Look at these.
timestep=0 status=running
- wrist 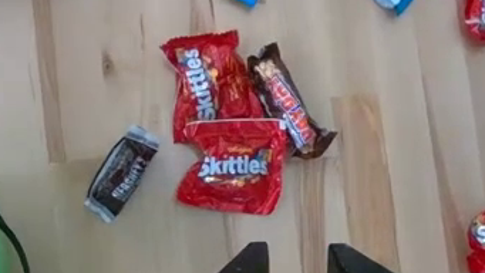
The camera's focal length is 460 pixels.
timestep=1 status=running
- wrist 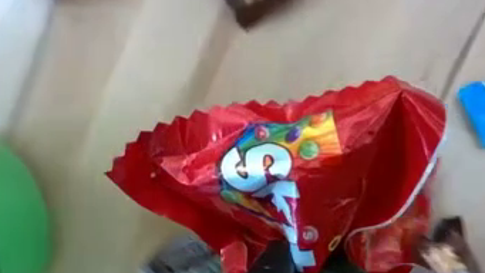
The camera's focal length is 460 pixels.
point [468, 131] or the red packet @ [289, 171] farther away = point [468, 131]
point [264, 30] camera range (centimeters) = 26
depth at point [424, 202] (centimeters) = 24
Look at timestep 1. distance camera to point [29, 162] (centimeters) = 28
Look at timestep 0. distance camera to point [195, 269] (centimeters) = 34
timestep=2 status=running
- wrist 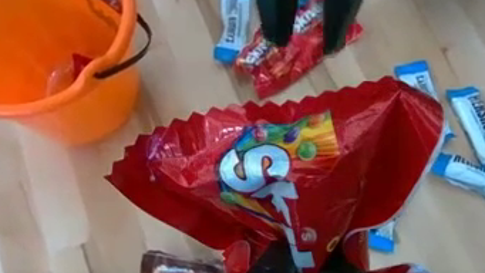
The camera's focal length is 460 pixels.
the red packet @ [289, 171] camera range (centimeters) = 9
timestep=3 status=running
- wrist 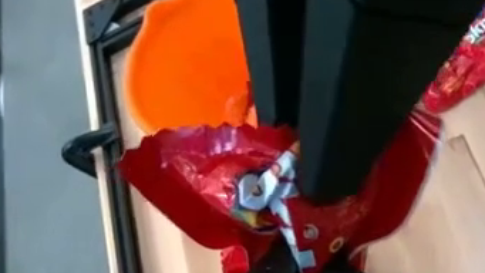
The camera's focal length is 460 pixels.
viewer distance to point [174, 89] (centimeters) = 48
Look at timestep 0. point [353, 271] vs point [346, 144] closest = point [353, 271]
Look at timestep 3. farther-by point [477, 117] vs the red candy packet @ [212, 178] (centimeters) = 34
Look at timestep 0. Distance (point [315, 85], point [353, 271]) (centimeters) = 30
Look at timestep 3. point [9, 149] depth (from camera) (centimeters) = 193
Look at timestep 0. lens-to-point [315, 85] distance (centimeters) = 38
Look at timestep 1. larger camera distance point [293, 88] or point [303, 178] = point [293, 88]
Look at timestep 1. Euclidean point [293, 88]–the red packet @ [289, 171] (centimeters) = 18
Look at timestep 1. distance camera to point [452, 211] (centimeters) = 24
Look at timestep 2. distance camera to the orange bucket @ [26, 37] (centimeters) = 46
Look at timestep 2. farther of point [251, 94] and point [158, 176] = point [251, 94]
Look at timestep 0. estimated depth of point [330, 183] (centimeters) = 37
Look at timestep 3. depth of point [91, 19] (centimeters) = 66
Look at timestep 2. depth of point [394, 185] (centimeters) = 9
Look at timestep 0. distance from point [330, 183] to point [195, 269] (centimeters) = 13
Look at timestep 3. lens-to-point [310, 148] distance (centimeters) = 8
